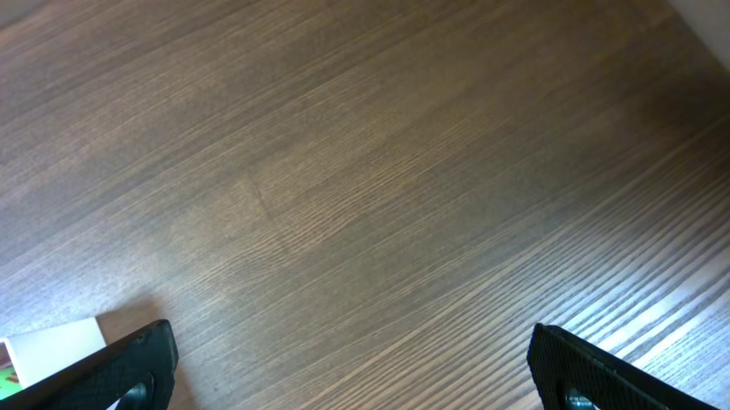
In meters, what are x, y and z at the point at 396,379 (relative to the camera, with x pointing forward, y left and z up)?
(0.348, -0.033, -0.167)

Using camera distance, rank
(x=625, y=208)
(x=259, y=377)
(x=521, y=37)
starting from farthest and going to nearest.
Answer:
(x=521, y=37) → (x=625, y=208) → (x=259, y=377)

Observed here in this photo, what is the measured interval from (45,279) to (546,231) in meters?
0.500

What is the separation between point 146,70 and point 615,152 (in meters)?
0.503

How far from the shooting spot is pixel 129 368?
7.4 centimetres

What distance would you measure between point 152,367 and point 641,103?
48.3cm

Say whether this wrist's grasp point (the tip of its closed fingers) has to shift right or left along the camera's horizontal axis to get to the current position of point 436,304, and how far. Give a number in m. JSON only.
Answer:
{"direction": "right", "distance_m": 0.072}

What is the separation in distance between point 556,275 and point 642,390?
0.336 metres

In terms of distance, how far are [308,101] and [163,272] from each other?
22.6cm

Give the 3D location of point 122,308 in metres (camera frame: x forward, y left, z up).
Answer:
(0.358, 0.233, -0.102)

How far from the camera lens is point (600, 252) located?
0.365 meters

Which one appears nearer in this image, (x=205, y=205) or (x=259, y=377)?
(x=259, y=377)

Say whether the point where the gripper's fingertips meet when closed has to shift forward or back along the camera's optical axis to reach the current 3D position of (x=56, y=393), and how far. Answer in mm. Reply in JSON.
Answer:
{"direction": "back", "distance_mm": 37}

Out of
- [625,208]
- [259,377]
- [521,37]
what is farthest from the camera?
[521,37]

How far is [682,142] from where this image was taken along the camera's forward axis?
38.3 cm

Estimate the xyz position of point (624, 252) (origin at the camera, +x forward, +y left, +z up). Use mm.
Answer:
(365, -262, -49)

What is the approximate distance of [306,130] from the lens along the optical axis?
38.4cm

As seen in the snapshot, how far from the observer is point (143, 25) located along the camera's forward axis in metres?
0.403

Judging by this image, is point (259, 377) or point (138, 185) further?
point (138, 185)

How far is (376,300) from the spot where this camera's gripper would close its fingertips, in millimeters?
271

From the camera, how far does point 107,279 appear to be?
0.362 m

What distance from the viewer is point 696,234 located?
368 mm

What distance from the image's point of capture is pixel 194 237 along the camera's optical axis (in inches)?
14.49

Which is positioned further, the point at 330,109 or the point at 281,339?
the point at 330,109

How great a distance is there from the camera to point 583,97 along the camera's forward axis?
0.390 metres

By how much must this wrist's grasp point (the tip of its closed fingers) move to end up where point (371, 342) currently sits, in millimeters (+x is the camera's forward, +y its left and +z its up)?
(258, -9, -98)

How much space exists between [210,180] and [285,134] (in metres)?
0.090
